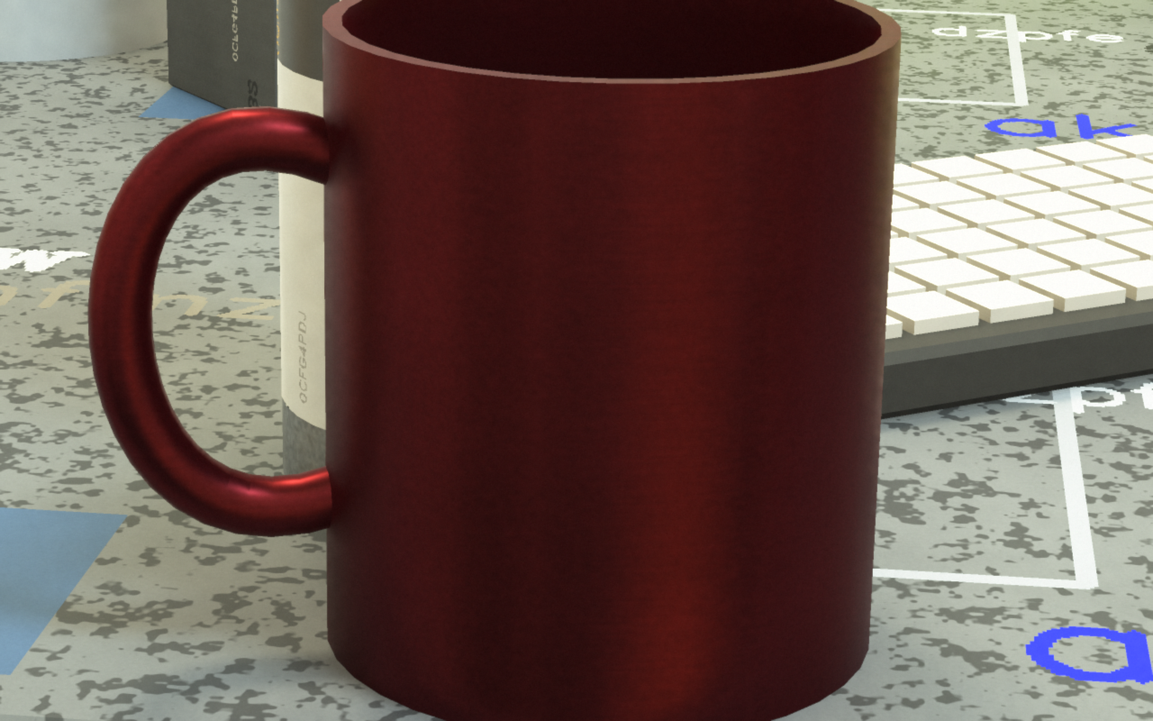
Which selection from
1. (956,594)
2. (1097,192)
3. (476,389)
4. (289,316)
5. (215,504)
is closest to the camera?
(476,389)

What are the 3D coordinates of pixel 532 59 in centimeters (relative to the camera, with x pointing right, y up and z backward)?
(-0.7, 5.1, -49.5)

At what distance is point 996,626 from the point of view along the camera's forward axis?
1.597ft

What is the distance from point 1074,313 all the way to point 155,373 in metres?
0.231

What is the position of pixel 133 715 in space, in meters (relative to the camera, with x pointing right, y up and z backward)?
(-0.068, -0.054, -0.447)

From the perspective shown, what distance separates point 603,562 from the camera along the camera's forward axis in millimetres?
432

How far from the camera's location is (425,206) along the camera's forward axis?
42.5 centimetres

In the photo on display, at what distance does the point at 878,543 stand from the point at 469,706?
106mm

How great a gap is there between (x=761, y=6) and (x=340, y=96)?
0.084 meters

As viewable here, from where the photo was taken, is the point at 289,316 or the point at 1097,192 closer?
the point at 289,316

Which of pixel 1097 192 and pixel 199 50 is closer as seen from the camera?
pixel 1097 192

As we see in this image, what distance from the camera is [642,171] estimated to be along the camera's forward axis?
41.4cm

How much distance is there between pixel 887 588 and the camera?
50.2cm

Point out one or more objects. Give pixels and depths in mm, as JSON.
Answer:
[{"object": "mug", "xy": [566, 348], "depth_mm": 423}]

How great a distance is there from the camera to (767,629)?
0.444 metres

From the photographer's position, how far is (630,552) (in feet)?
1.418

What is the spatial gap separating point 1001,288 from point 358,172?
219 mm

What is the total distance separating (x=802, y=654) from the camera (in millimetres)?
451
